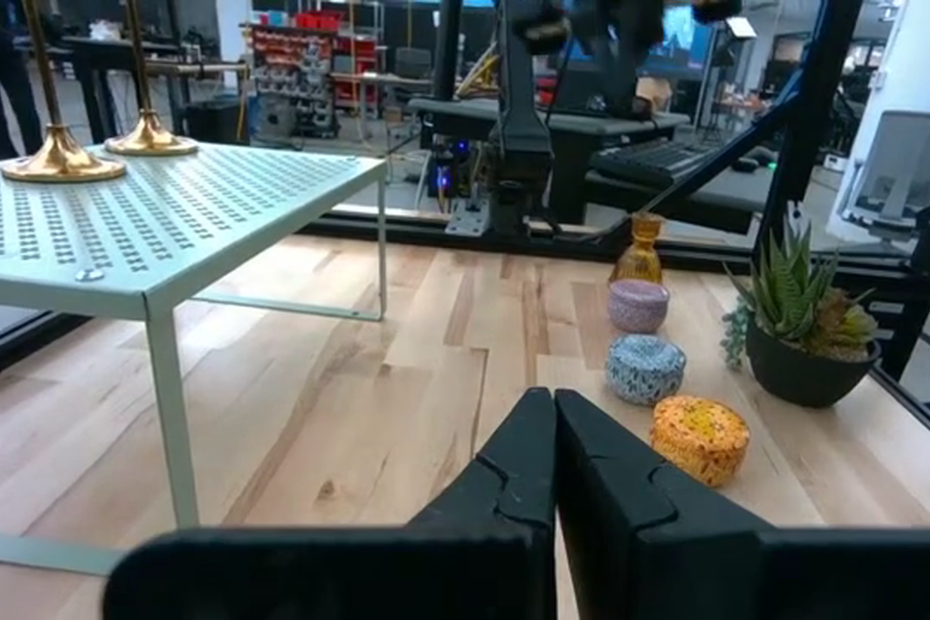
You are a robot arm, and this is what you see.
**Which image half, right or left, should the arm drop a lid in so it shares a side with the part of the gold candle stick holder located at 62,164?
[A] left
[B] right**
[A]

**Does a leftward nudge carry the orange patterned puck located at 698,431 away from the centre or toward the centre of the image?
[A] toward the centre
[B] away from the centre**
[A]

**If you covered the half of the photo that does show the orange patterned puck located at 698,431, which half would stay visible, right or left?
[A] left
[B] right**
[A]

